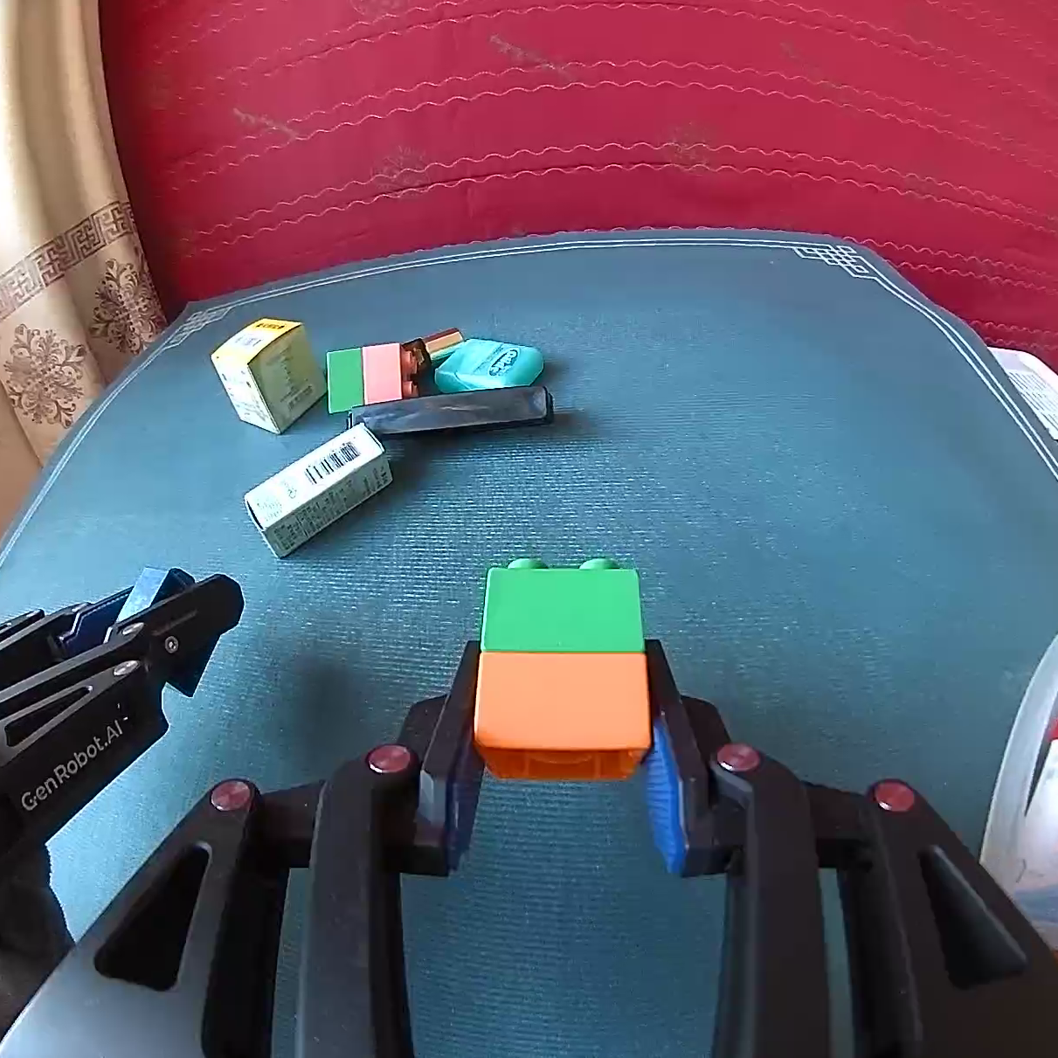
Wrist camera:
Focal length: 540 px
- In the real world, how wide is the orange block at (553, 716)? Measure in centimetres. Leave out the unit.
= 3.1
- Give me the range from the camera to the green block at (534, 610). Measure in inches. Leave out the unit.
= 4.0
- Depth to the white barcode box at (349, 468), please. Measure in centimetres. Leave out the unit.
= 21.3
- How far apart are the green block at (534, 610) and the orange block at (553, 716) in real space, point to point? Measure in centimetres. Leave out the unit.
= 2.2
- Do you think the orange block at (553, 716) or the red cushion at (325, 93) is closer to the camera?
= orange block
